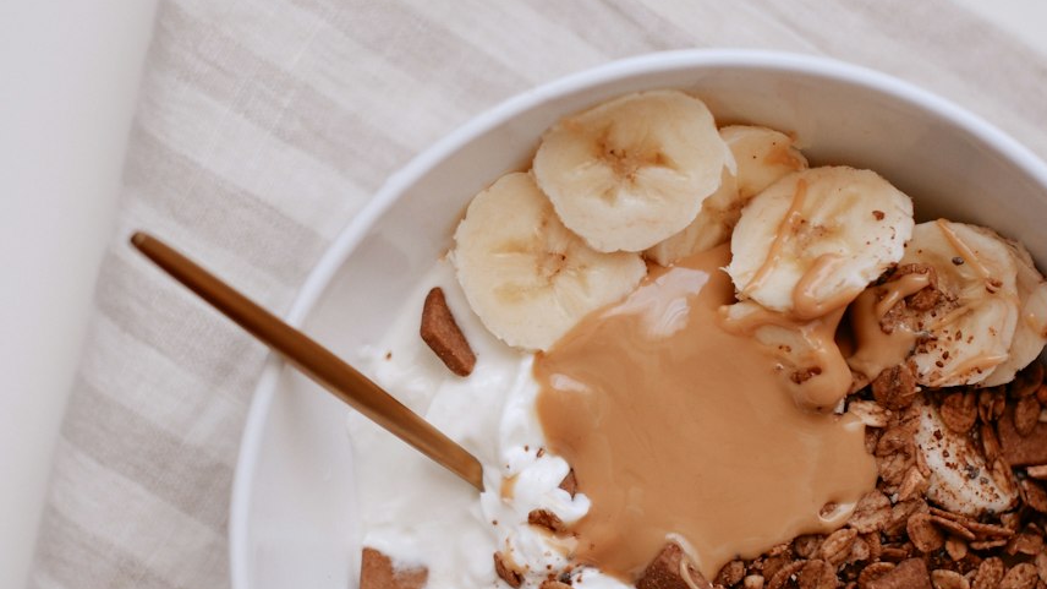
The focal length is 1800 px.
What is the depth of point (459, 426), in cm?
32.4
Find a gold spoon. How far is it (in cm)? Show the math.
Position in the image: (312, 361)
Endpoints: (132, 236), (481, 479)
Apparent size = √((481 − 132)² + (479 − 236)²) = 425 px
True size ≈ 6.8 cm
Depth = focal length × true size ÷ apparent size = 1800 × 6.8 ÷ 425 = 28.8 cm
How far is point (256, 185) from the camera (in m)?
0.338
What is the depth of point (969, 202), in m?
0.315
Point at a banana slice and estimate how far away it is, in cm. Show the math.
Position in the image: (632, 167)
Endpoints: (546, 192), (724, 141)
Apparent size = √((724 − 546)² + (192 − 141)²) = 185 px
True size ≈ 3.3 cm
Depth = focal length × true size ÷ apparent size = 1800 × 3.3 ÷ 185 = 32.1 cm
